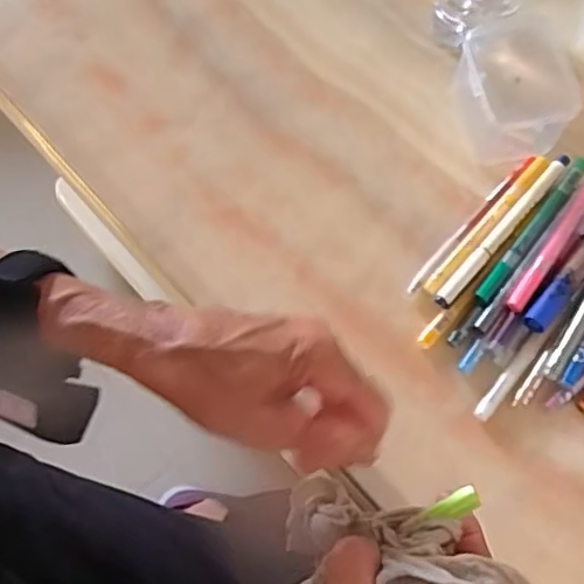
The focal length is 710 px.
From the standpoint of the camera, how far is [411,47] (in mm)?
565

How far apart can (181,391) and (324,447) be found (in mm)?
68

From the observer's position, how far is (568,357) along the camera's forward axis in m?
0.462

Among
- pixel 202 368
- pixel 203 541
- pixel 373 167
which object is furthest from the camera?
pixel 373 167

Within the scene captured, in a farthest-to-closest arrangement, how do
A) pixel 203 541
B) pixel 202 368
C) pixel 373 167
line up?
pixel 373 167 > pixel 203 541 > pixel 202 368

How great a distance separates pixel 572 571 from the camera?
43.6 centimetres

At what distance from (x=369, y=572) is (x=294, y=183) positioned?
286mm

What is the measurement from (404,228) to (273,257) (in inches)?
3.77

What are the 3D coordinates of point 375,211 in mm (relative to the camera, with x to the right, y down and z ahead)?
(60, -58, 510)

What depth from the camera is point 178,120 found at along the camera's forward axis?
537mm

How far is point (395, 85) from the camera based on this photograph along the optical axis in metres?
0.553

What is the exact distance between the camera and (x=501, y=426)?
18.40 inches

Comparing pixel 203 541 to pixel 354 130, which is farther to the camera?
pixel 354 130

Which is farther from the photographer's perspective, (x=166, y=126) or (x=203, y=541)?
(x=166, y=126)

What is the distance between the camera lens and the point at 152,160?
53.3 centimetres

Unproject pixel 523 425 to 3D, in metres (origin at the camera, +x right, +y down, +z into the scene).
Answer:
(0.149, 0.086, 0.466)

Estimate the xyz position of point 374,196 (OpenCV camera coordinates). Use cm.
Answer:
(6.0, -6.9, 51.3)

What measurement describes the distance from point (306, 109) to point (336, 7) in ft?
0.325

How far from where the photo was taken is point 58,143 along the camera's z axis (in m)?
0.540

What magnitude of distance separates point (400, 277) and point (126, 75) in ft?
0.877

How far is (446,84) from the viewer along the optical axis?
1.820 ft

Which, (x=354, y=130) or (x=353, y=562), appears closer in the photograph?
(x=353, y=562)

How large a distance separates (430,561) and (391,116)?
0.339 m
